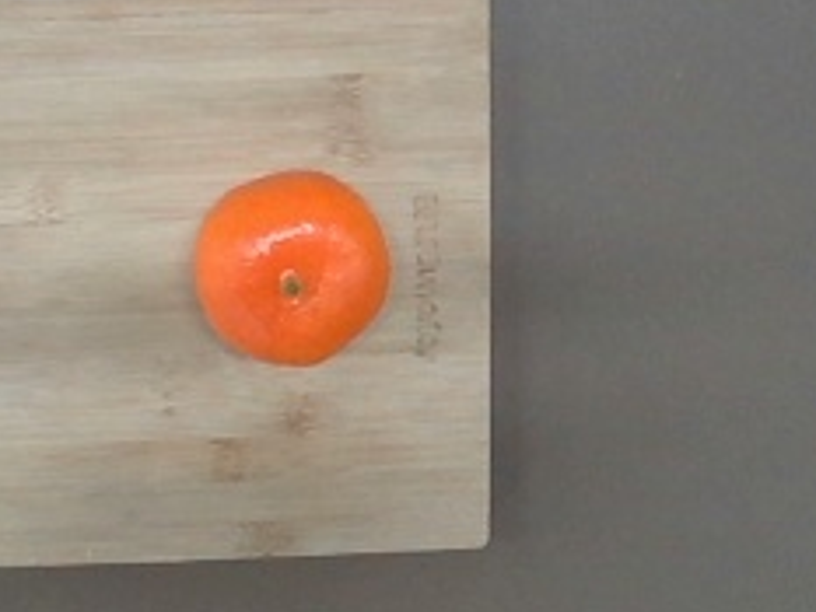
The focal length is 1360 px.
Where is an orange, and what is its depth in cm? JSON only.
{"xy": [295, 260], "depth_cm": 49.6}
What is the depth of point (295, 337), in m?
0.500
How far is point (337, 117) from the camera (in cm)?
54.4
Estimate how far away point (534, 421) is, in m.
0.584
